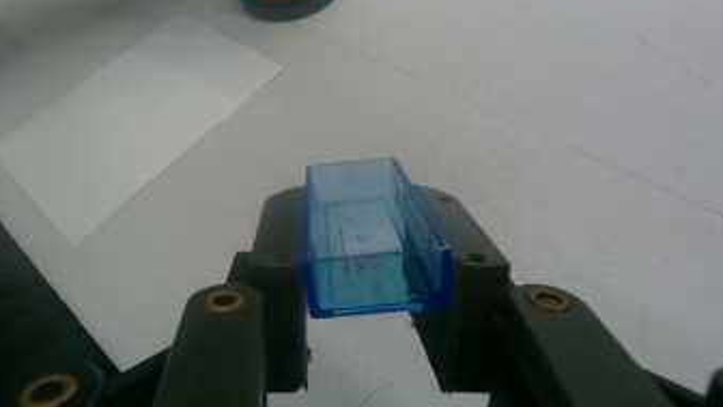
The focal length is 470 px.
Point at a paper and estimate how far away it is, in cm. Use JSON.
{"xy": [93, 149], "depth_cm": 26.0}
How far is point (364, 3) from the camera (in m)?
0.29
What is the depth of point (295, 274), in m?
0.08
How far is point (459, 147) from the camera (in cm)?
22.1
